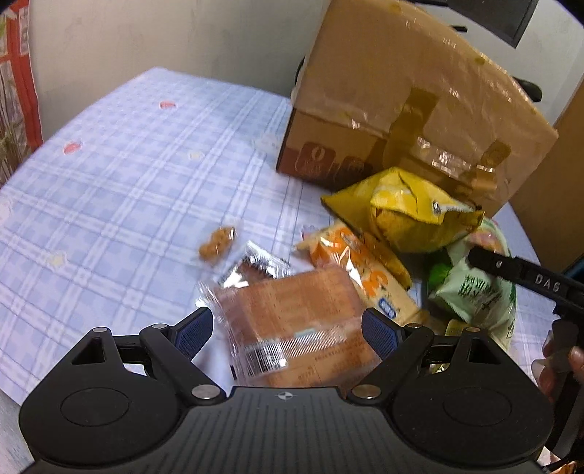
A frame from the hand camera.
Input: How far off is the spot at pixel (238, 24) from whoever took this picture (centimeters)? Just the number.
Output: 84.3
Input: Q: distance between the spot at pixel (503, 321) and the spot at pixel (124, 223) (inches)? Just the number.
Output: 14.8
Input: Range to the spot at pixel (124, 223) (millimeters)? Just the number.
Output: 210
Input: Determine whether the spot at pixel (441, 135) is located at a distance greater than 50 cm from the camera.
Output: No.
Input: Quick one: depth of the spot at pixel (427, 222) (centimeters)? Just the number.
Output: 19.6
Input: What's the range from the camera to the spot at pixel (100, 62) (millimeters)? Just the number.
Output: 606
